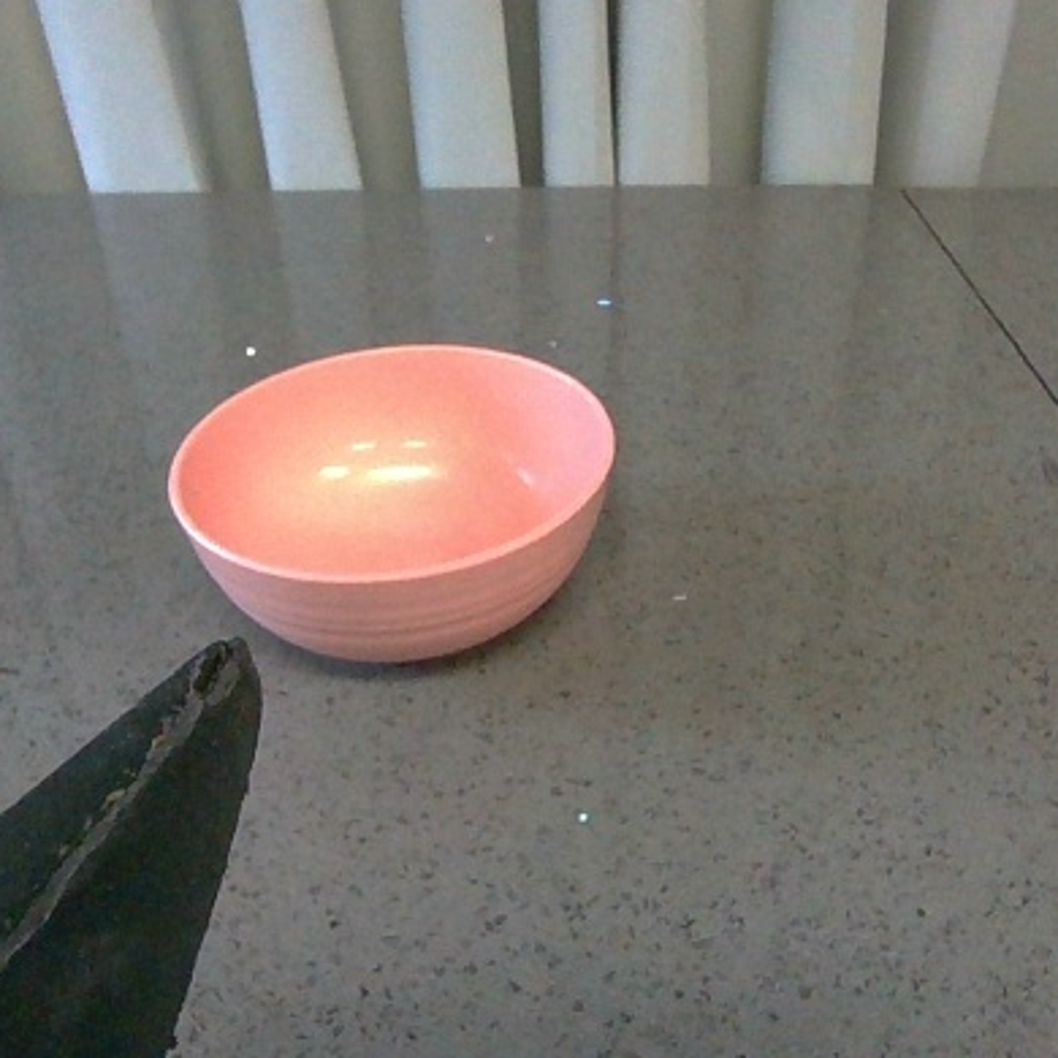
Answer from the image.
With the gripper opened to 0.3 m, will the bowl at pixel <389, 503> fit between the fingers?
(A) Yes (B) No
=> A
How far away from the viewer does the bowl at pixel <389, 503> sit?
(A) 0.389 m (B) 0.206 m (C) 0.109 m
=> A
